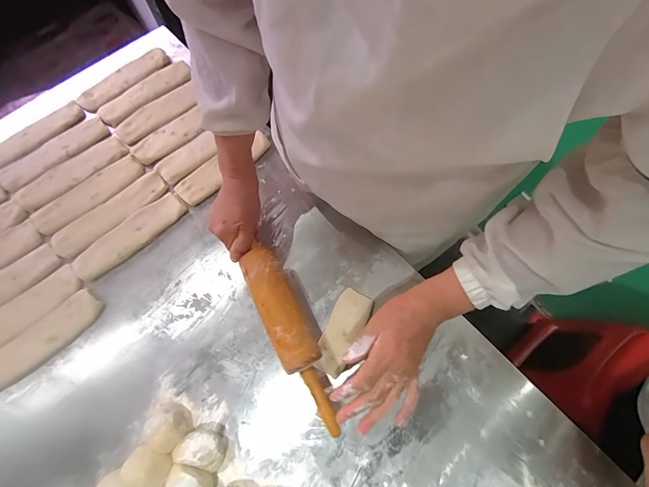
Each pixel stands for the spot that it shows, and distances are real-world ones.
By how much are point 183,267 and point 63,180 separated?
0.887ft

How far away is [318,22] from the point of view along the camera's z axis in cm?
19.6

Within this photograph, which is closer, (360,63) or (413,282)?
(360,63)

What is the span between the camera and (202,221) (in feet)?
1.824

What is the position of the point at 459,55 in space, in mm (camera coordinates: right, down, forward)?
(71, -100, 176)

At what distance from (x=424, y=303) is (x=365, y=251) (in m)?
0.195

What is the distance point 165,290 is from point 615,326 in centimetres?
113.3

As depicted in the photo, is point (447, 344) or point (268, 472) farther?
point (447, 344)

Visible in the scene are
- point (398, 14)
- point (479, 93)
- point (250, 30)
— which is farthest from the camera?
point (250, 30)

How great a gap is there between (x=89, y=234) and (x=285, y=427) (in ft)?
1.446

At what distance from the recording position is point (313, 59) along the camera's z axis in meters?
0.215

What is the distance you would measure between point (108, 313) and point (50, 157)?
306 mm

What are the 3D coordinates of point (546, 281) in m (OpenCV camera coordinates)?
(0.223, 0.039, 0.333)

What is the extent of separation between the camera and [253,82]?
0.398m

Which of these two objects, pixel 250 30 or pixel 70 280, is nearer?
pixel 250 30

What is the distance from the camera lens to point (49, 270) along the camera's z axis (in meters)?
0.531

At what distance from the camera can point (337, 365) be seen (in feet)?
1.580

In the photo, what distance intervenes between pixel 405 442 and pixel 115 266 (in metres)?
0.520

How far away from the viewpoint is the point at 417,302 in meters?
0.384

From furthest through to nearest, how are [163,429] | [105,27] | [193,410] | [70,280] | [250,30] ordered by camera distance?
[105,27] → [70,280] → [193,410] → [163,429] → [250,30]

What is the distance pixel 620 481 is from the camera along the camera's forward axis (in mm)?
466

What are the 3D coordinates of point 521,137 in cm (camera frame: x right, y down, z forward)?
(12.9, -6.9, 21.7)

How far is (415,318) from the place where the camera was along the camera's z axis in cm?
37.7
